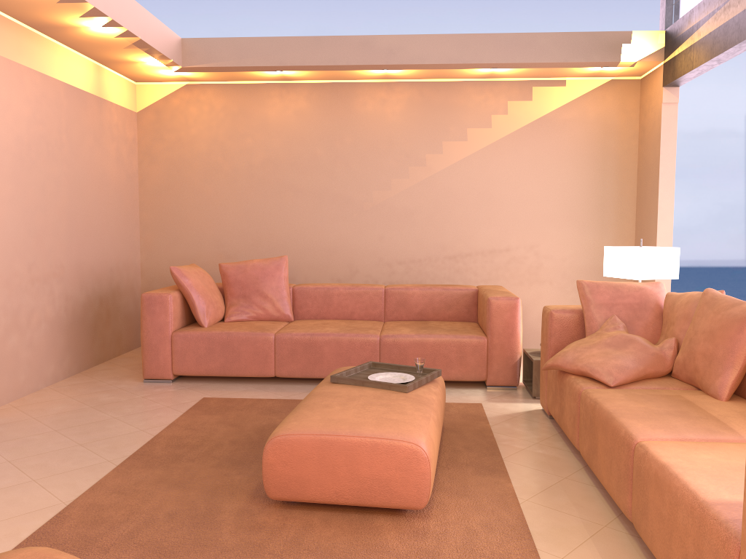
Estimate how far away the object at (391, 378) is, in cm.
329.7
